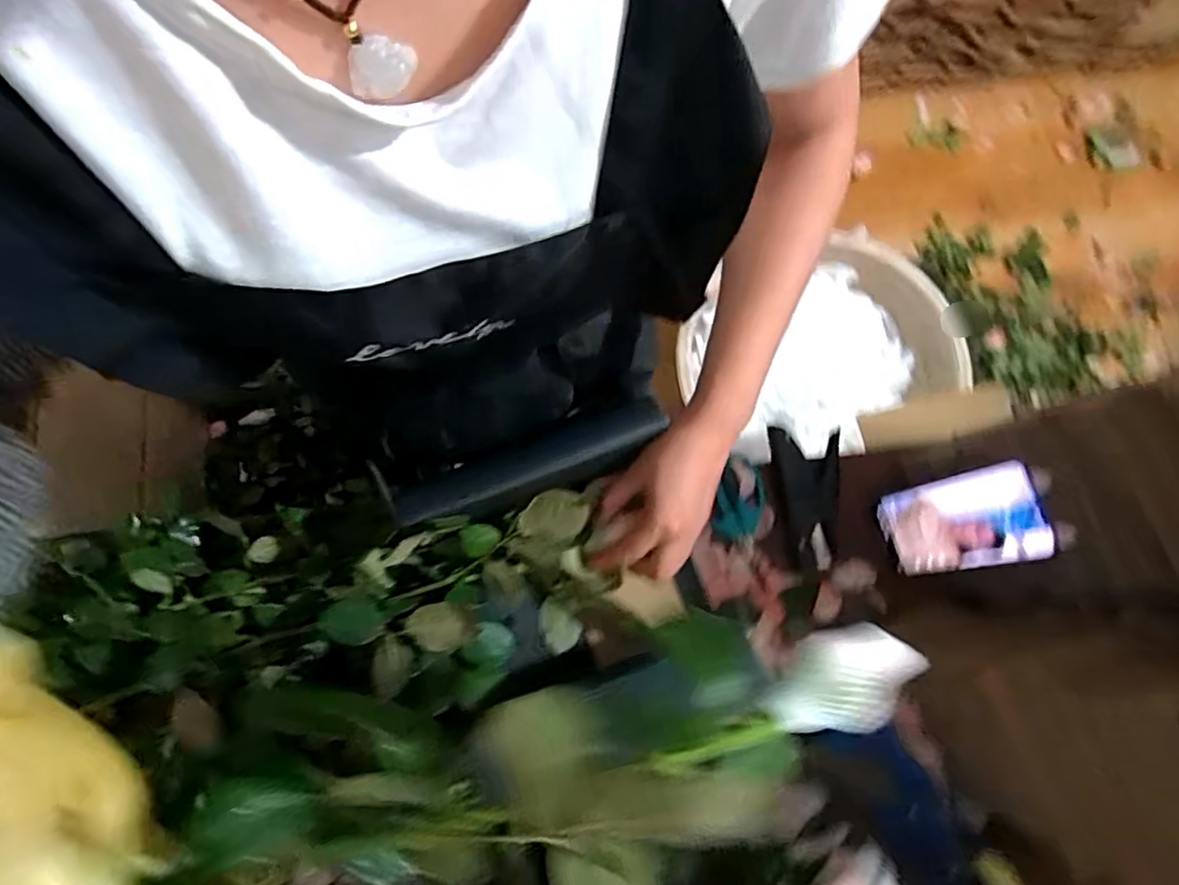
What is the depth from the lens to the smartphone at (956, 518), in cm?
55.1
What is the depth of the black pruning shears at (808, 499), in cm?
62.5
